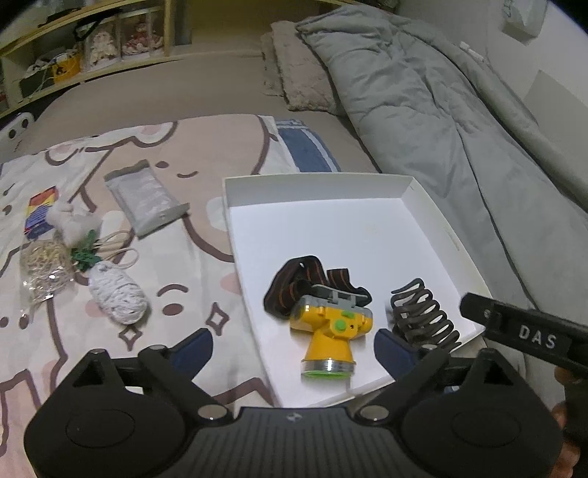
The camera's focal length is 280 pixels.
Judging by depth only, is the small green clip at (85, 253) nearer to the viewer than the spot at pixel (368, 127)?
yes
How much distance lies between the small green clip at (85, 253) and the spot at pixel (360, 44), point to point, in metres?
0.712 metres
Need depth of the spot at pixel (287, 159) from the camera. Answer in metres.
0.427 metres
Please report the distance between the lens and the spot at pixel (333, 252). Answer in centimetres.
34.8 centimetres
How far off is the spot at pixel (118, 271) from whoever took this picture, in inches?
9.9 inches
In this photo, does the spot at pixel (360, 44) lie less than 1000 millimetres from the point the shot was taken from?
yes
